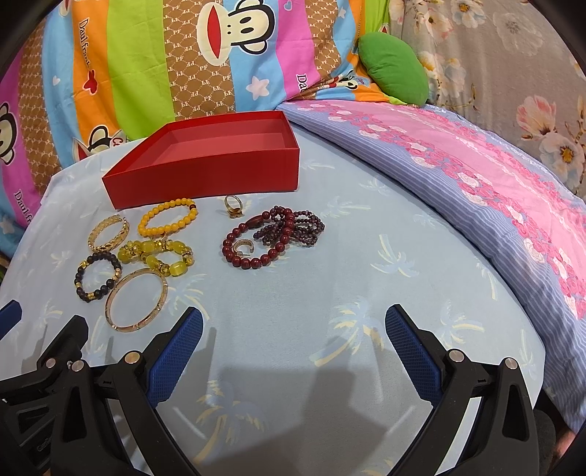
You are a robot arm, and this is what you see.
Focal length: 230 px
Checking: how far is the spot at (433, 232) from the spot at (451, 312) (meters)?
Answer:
0.097m.
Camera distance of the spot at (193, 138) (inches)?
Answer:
15.4in.
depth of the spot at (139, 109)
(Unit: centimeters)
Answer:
34.6cm.
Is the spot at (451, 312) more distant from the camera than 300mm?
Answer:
No.
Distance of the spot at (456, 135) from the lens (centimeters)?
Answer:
42.6cm.
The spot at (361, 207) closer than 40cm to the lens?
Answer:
Yes.
